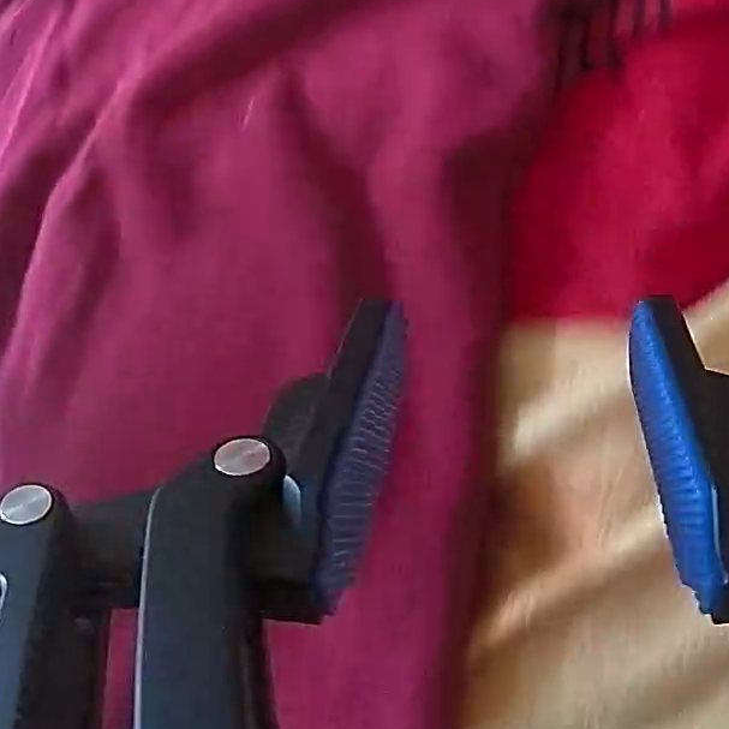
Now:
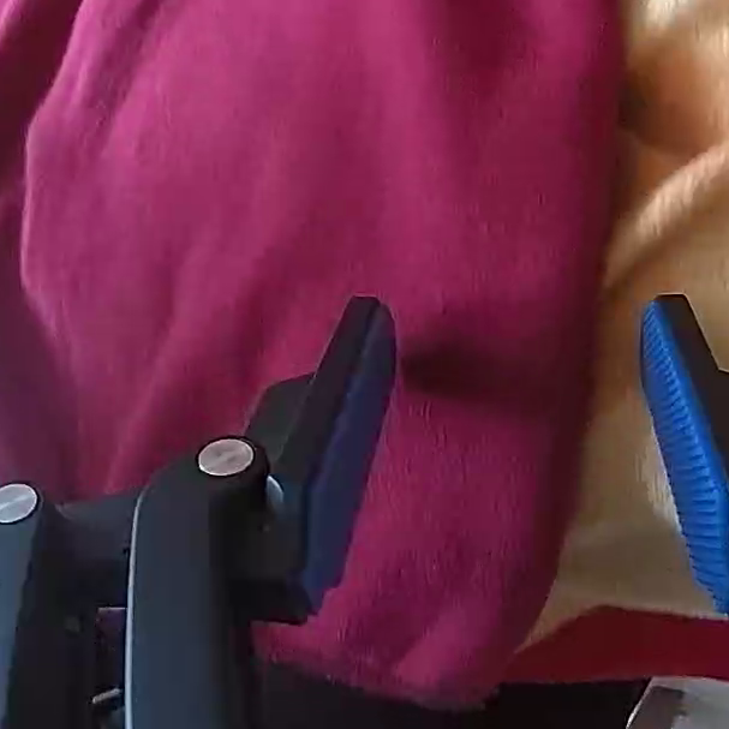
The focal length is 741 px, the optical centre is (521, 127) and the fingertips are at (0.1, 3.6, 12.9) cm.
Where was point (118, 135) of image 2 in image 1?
[73, 424]
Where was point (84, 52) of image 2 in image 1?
[34, 329]
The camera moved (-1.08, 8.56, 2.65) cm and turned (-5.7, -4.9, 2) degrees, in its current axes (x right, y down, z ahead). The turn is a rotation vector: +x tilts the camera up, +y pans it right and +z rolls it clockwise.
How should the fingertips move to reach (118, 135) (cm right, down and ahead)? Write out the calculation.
Match in image 1: (73, 424)
Lens distortion: too large to triangulate
Depth ≈ 20.5 cm
Right of the camera ≈ -12.5 cm
Down from the camera ≈ 0.2 cm
From the fingertips = (right, down, depth) − fingertips = (-12.5, 0.2, 20.5) − (0.1, 3.6, 12.9) = (-12.6, -3.4, 7.6) cm
Between the fingers? no
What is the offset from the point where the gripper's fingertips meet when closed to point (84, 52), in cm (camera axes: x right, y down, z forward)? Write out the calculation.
Match in image 1: (34, 329)
Lens distortion: too large to triangulate
Depth ≈ 22.6 cm
Right of the camera ≈ -15.3 cm
Down from the camera ≈ -2.6 cm
From the fingertips = (right, down, depth) − fingertips = (-15.3, -2.6, 22.6) − (0.1, 3.6, 12.9) = (-15.4, -6.2, 9.7) cm
Between the fingers? no
